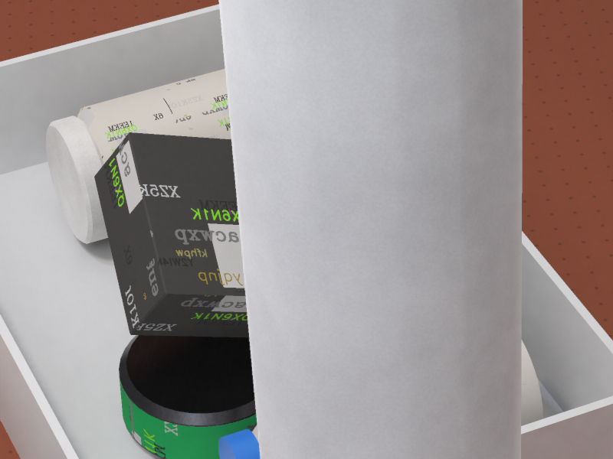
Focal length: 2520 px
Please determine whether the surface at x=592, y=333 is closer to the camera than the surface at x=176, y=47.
Yes.

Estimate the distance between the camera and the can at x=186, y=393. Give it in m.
1.22 m.

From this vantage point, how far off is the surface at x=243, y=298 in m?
1.19 m.

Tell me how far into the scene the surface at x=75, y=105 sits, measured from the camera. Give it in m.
1.40 m.

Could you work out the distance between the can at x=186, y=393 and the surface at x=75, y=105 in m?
0.25 m.

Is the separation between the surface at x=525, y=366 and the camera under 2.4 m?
Yes.

